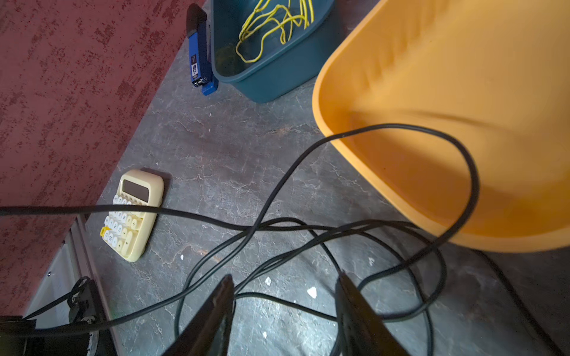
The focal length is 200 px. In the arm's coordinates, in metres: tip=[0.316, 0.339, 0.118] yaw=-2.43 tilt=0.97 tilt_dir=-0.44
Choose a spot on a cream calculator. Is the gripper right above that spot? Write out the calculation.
Cream calculator: pixel (125, 231)
Going straight down, the gripper lands at: (339, 274)
Gap right in the image ≈ -0.329 m
Gap up in the image ≈ 0.051 m
Image right, in the arm's axes = (cos(yaw), sin(yaw)) = (cos(-2.43), sin(-2.43)) = (-0.757, -0.653)
Image up, in the arm's axes = (-sin(yaw), cos(yaw)) = (0.653, -0.757)
Move = gap right × image right + gap up × image up = -0.329 × (-0.757, -0.653) + 0.051 × (0.653, -0.757) = (0.282, 0.176) m
New position = tip + move = (0.316, 0.339) + (0.282, 0.176) = (0.598, 0.515) m
Length of the move = √(0.282² + 0.176²) = 0.332 m
Lined up (within 0.02 m)? 0.332 ≥ 0.02, so no
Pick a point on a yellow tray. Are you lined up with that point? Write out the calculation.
Yellow tray: pixel (462, 67)
Going straight down, the gripper lands at: (339, 274)
Gap right in the image ≈ 0.124 m
Gap up in the image ≈ 0.153 m
Image right, in the arm's axes = (cos(yaw), sin(yaw)) = (cos(-2.43), sin(-2.43)) = (-0.757, -0.653)
Image up, in the arm's axes = (-sin(yaw), cos(yaw)) = (0.653, -0.757)
Move = gap right × image right + gap up × image up = 0.124 × (-0.757, -0.653) + 0.153 × (0.653, -0.757) = (0.006, -0.197) m
New position = tip + move = (0.316, 0.339) + (0.006, -0.197) = (0.322, 0.142) m
Length of the move = √(0.006² + (-0.197)²) = 0.197 m
Lined up (within 0.02 m)? 0.197 ≥ 0.02, so no
